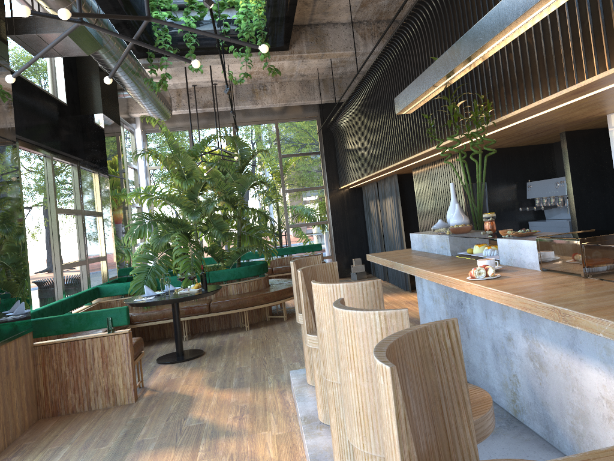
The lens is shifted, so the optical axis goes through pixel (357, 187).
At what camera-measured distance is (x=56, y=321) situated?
4.66 m

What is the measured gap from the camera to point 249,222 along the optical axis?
12085mm

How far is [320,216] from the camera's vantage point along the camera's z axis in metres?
12.4

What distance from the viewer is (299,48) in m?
8.25

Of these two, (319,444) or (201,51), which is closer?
(319,444)

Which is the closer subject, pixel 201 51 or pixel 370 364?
pixel 370 364

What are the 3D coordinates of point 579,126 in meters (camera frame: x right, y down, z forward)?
(2.14, -0.59, 5.14)

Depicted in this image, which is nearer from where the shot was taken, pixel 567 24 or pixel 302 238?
pixel 567 24

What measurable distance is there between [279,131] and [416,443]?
11.4 metres

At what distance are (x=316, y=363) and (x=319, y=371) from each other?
5cm

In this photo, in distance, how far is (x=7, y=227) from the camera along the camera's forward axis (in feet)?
14.3

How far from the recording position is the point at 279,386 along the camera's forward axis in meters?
4.69

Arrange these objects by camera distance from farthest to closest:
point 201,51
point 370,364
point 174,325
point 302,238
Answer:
point 302,238 > point 201,51 > point 174,325 > point 370,364

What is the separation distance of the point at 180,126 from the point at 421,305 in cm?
874

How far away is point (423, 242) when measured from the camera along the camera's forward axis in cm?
455

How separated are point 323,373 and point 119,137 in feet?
23.1

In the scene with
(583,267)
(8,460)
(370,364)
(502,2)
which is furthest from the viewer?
(8,460)

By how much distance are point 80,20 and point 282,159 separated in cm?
895

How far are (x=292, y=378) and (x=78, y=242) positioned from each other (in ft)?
14.9

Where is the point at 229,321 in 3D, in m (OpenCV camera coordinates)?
(-1.85, 1.93, 7.68)

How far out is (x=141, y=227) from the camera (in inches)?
304

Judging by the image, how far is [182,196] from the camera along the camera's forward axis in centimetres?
846

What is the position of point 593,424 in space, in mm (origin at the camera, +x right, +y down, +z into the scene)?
(1049, 1049, 2367)
